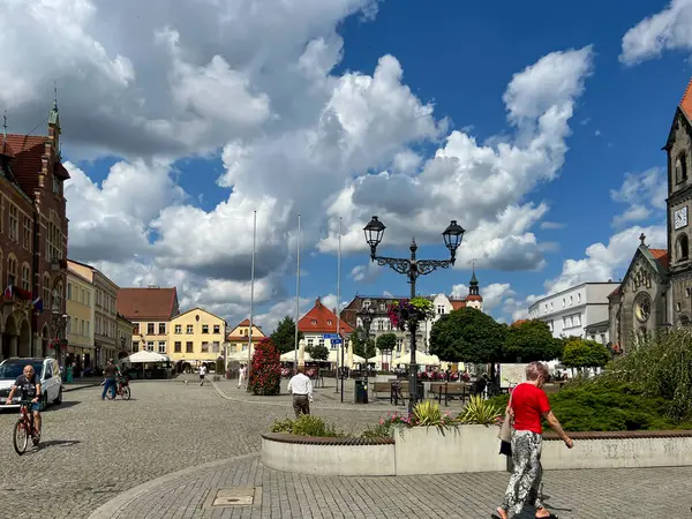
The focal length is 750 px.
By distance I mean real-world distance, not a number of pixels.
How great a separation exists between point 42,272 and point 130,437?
38226mm

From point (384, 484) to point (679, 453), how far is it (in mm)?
5105

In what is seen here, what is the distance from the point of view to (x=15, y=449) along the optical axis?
13.9 m

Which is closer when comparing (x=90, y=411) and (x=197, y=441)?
(x=197, y=441)

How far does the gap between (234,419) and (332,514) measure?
561 inches

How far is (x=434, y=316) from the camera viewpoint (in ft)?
70.9

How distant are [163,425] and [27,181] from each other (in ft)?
124

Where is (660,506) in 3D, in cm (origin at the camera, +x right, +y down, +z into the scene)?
(366, 288, 875)

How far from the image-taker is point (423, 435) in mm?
11195

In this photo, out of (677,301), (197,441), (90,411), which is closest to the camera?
(197,441)

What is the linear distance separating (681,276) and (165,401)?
50760 mm

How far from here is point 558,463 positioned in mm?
11578

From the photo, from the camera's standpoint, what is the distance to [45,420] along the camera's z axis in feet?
70.4

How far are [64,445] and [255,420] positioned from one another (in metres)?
7.10

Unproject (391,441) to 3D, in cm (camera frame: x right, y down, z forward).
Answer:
(67, 269, 1112)

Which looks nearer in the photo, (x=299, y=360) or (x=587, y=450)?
(x=587, y=450)

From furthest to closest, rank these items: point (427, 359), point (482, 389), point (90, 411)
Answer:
point (427, 359) > point (482, 389) > point (90, 411)

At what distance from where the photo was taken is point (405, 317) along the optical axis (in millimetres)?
20047

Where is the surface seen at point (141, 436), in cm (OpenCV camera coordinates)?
(-470, 406, 1725)

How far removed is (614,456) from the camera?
462 inches

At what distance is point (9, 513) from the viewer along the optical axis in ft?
29.0

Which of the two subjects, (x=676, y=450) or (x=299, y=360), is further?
(x=299, y=360)

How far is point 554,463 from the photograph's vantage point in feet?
37.9
